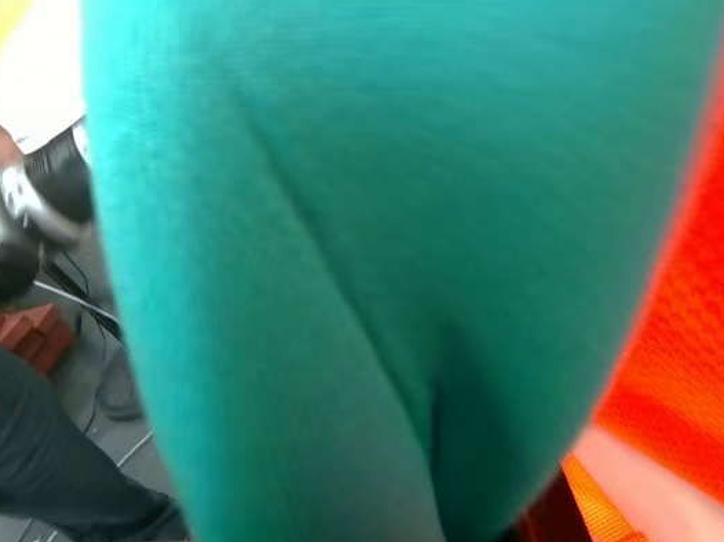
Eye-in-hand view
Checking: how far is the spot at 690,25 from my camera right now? 7 centimetres
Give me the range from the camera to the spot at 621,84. 6 centimetres
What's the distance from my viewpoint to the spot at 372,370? 6 centimetres
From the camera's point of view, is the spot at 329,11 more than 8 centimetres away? no
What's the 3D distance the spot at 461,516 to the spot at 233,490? 3 centimetres
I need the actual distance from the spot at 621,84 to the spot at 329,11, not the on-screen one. 3 centimetres
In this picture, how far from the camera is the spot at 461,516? 7 centimetres
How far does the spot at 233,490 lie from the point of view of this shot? 6 centimetres
